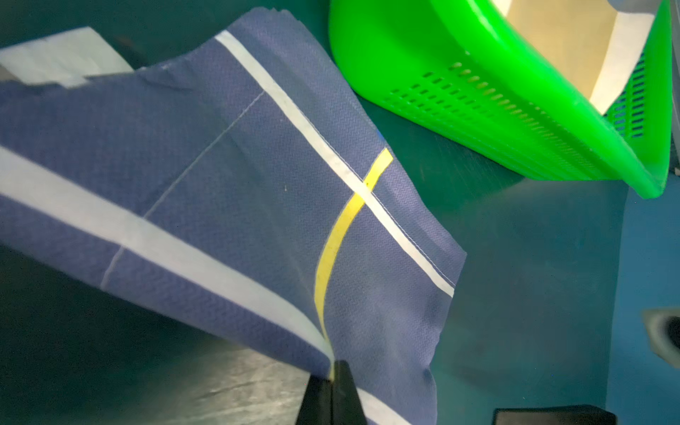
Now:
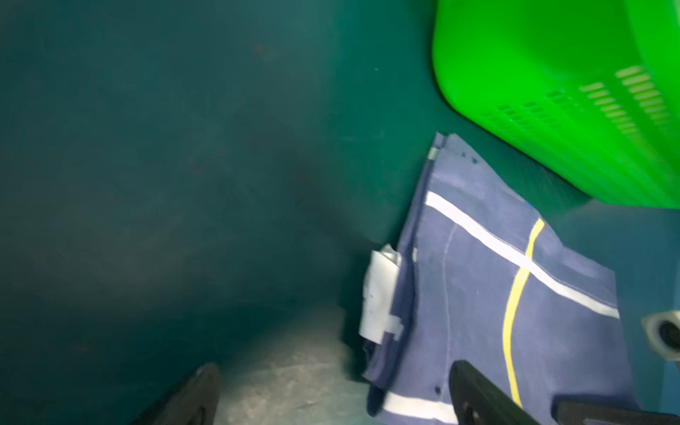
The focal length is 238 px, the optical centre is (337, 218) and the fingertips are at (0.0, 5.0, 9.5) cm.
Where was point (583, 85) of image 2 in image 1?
[445, 64]
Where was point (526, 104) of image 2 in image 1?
[412, 86]
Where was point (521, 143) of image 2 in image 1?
[431, 125]
